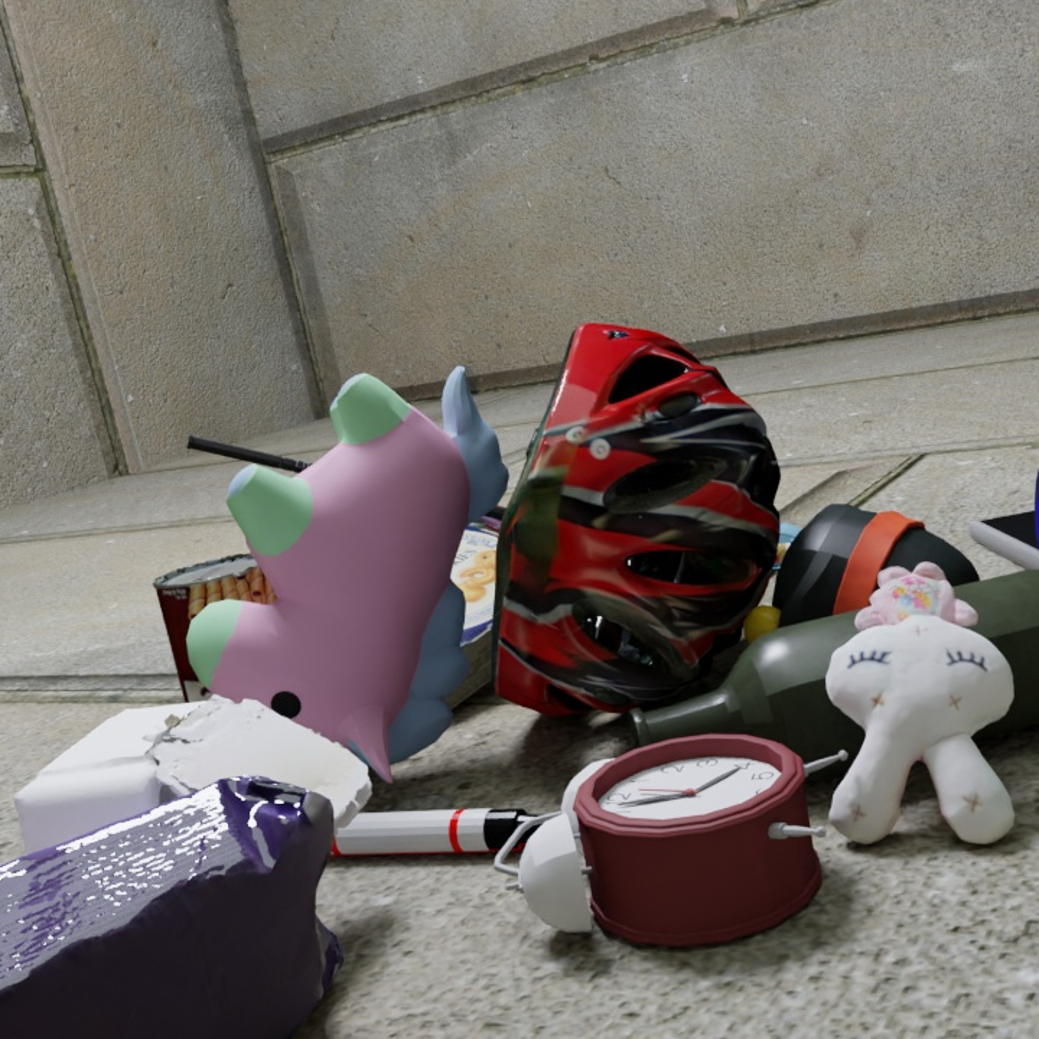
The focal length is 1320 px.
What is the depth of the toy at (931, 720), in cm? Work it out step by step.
Edge pixels: (882, 569), (880, 840)
Physical span ≈ 11.2 cm
Span in the image = sqrt((882 - 880)^2 + (840 - 569)^2) = 271 px
Depth = focal length * physical span / span in the image = 1320 * 11.2 / 271 = 54.6 cm
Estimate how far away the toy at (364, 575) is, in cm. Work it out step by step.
Edge pixels: (456, 367), (348, 748)
Physical span ≈ 21.0 cm
Span in the image = sqrt((456 - 348)^2 + (748 - 367)^2) = 396 px
Depth = focal length * physical span / span in the image = 1320 * 21.0 / 396 = 70.0 cm
